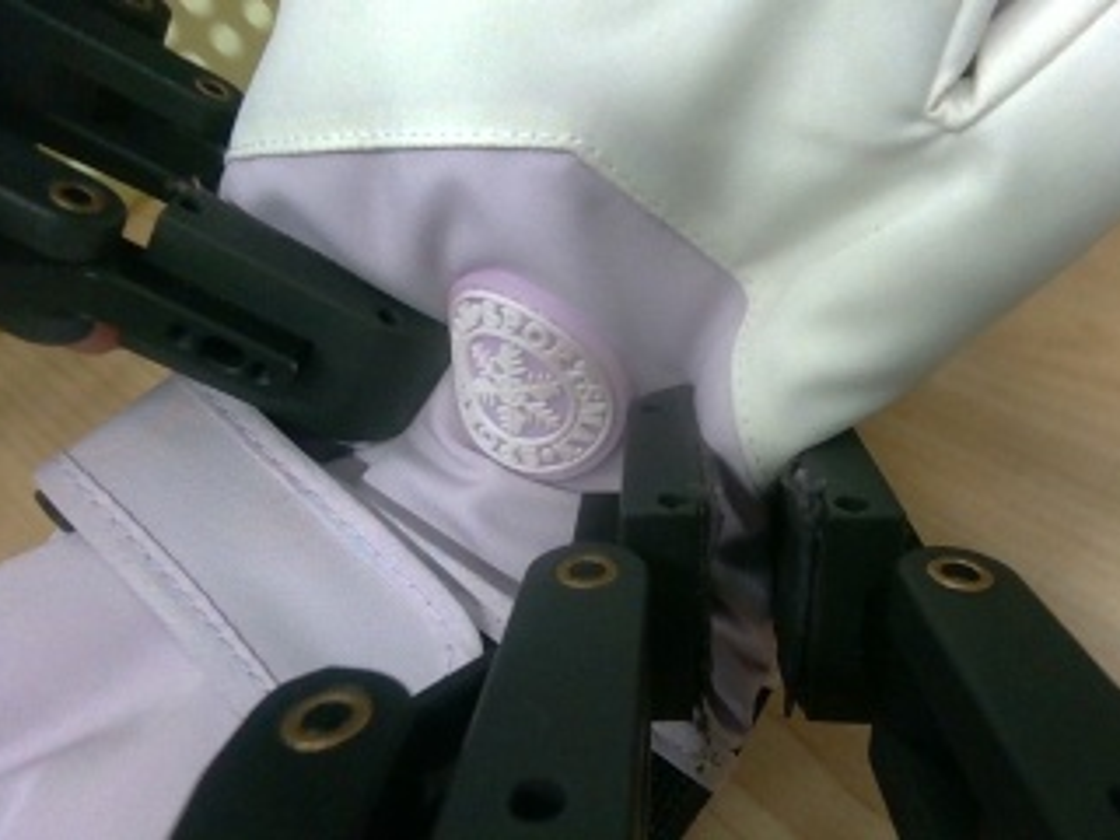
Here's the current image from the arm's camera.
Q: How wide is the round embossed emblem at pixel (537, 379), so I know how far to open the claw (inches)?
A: 0.8 in.
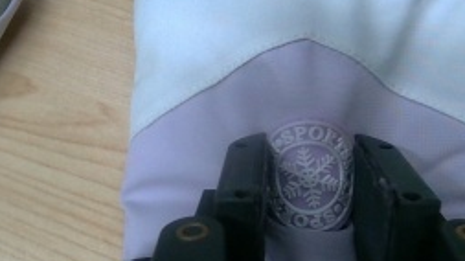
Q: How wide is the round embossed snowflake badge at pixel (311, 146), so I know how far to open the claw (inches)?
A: 0.7 in.
